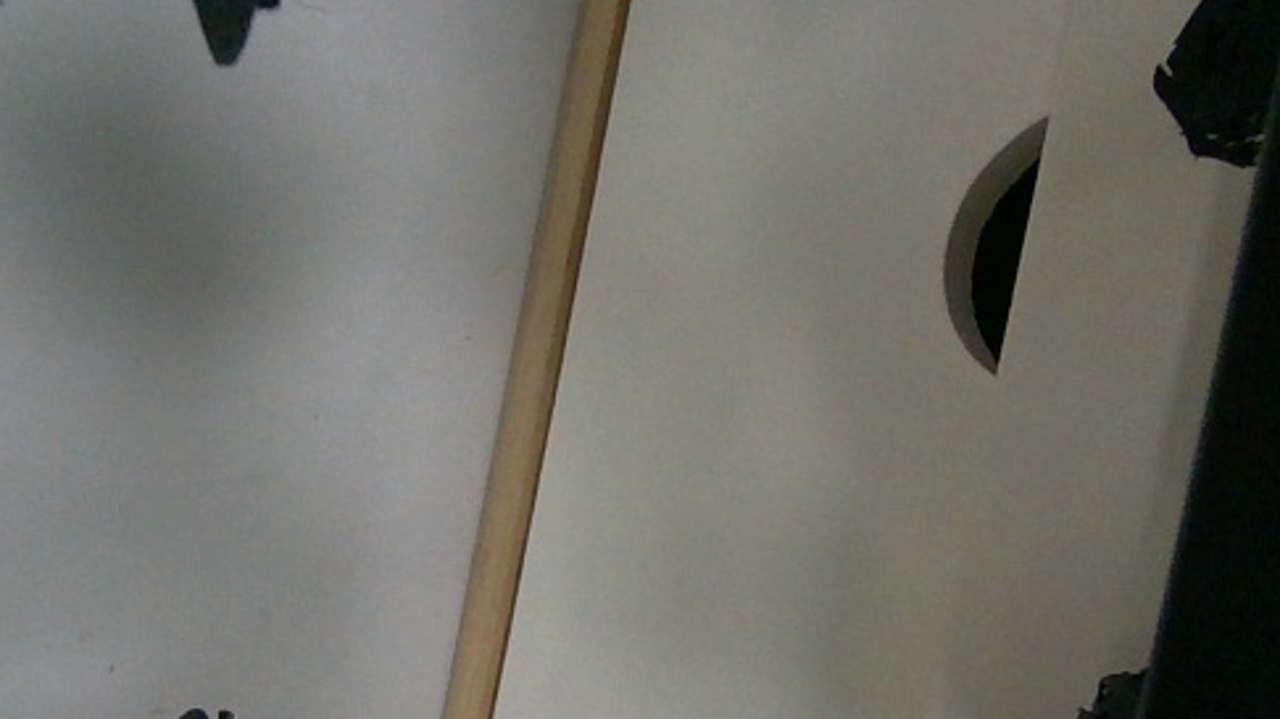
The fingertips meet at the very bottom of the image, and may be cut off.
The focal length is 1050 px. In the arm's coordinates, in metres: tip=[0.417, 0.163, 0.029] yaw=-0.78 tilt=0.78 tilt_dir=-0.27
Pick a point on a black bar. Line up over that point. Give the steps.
Black bar: at (1236, 630)
Where the gripper would land: (140, 516)
Offset right in the image ≈ 0.002 m
Offset up in the image ≈ 0.020 m (measured in the arm's xy plane; from this camera angle, the point appears below the landing spot)
Image right, in the arm's axes = (cos(yaw), sin(yaw)) = (cos(-0.78), sin(-0.78)) = (0.711, -0.703)
Image up, in the arm's axes = (-sin(yaw), cos(yaw)) = (0.703, 0.711)
Move = offset right · image right + offset up · image up = 0.002 · (0.711, -0.703) + 0.020 · (0.703, 0.711) = (0.015, 0.013) m
New position = tip + move = (0.417, 0.163) + (0.015, 0.013) = (0.432, 0.176) m
Distance to move = √(0.015² + 0.013²) = 0.01985 m
Lined up already (within 0.02 m)? 0.01985 < 0.02, so yes
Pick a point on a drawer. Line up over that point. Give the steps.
Drawer: at (749, 499)
Where the gripper would land: (140, 516)
Offset right in the image ≈ 0.071 m
Offset up in the image ≈ 0.007 m
Image right, in the arm's axes = (cos(yaw), sin(yaw)) = (cos(-0.78), sin(-0.78)) = (0.711, -0.703)
Image up, in the arm's axes = (-sin(yaw), cos(yaw)) = (0.703, 0.711)
Move = offset right · image right + offset up · image up = 0.071 · (0.711, -0.703) + 0.007 · (0.703, 0.711) = (0.055, -0.045) m
New position = tip + move = (0.417, 0.163) + (0.055, -0.045) = (0.472, 0.118) m
Distance to move = √(0.055² + (-0.045)²) = 0.071 m
Lined up already (within 0.02 m)? 0.071 ≥ 0.02, so no
